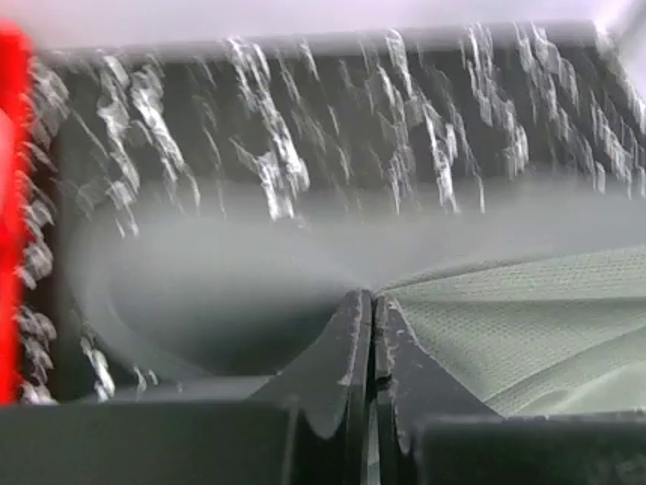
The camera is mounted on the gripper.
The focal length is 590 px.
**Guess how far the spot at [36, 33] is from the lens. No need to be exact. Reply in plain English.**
Roughly 69 cm.

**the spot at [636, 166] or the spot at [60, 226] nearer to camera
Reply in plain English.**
The closer one is the spot at [60, 226].

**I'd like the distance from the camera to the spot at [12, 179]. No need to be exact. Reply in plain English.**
55 cm from the camera.

